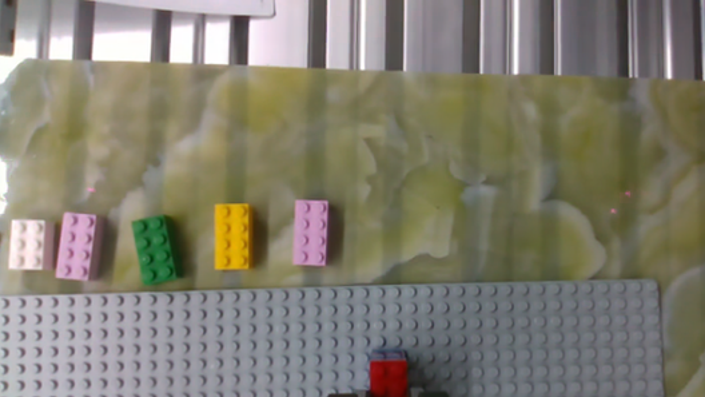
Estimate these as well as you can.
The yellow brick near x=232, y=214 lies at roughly 291 millimetres from the camera.
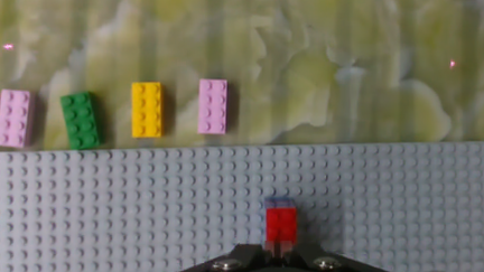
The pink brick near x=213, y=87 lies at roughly 295 millimetres from the camera.
